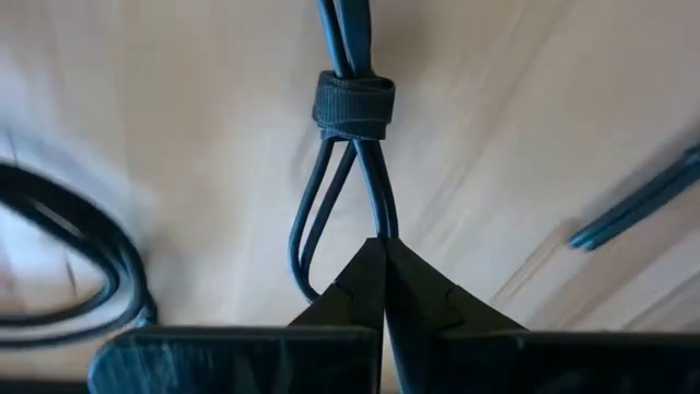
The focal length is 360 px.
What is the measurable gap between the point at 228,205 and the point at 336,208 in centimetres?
4.1

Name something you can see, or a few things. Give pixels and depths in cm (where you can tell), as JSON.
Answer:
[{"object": "bundled black USB cable", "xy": [337, 184]}, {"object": "dark strap", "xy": [353, 104], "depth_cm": 9.6}]

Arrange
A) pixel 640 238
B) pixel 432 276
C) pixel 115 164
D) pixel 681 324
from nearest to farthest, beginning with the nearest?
1. pixel 432 276
2. pixel 115 164
3. pixel 640 238
4. pixel 681 324

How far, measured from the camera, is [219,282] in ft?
0.526

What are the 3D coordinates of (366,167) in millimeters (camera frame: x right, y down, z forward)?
(4, -10, 106)

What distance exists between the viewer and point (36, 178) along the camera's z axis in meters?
0.111

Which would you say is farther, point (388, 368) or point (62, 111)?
point (388, 368)

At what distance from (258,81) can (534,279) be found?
0.515 feet

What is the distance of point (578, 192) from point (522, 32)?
0.242ft

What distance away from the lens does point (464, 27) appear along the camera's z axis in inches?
4.02

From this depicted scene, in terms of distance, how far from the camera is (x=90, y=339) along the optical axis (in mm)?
168

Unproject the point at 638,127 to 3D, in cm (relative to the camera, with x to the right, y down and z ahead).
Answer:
(10.3, -2.6, 12.7)

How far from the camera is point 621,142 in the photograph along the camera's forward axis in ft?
0.427

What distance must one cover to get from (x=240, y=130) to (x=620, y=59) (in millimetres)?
124

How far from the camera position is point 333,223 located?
0.472 ft

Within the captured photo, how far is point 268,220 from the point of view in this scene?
14.0cm

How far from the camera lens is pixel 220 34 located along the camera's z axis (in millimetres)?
98

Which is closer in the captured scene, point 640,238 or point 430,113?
point 430,113
